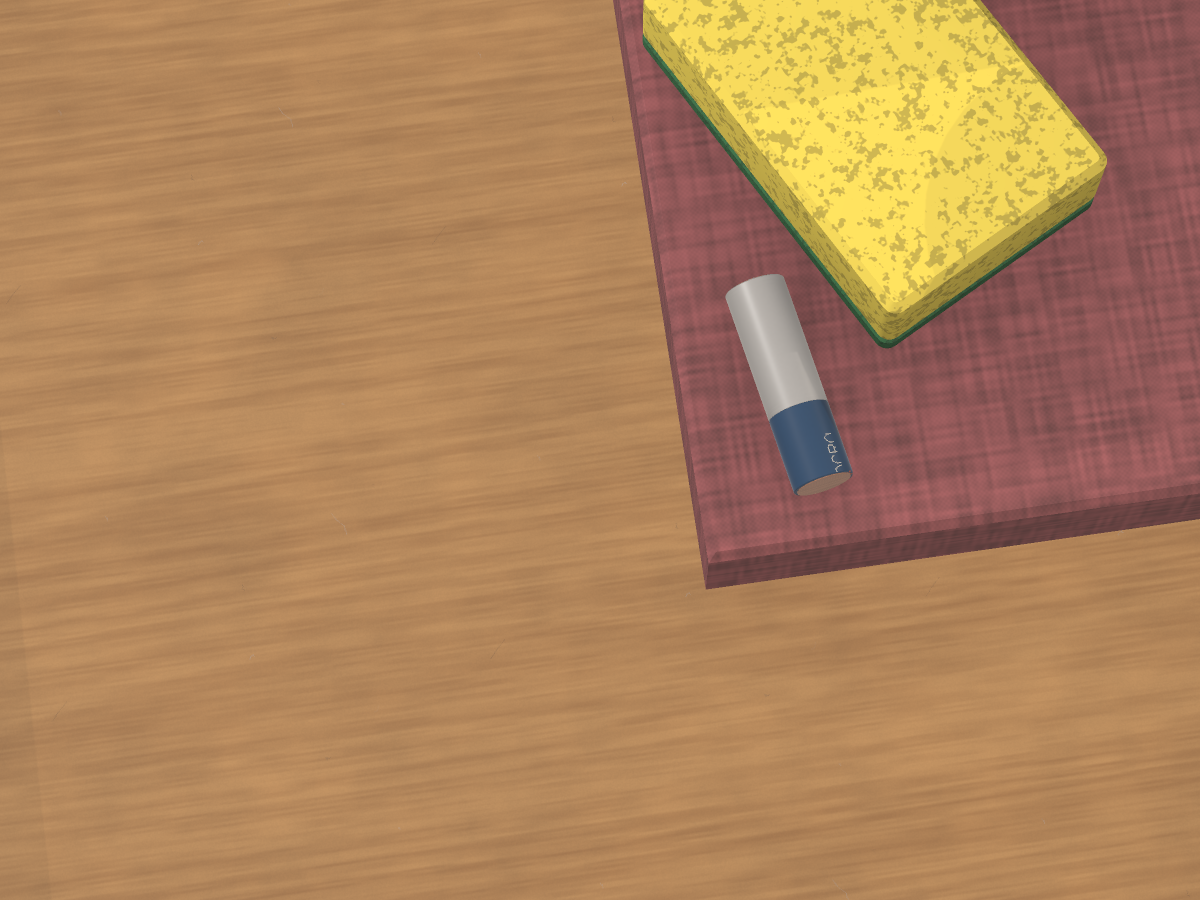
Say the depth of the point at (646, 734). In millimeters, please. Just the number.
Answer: 1719
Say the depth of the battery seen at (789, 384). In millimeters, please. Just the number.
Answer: 862
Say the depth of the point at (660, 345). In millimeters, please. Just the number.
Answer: 1768
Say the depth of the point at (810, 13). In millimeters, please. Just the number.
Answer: 870
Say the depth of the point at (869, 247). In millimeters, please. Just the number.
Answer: 855
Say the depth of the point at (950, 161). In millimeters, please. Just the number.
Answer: 860
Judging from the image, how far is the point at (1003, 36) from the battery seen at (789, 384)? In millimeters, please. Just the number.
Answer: 94
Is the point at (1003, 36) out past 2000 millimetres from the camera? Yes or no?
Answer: No.
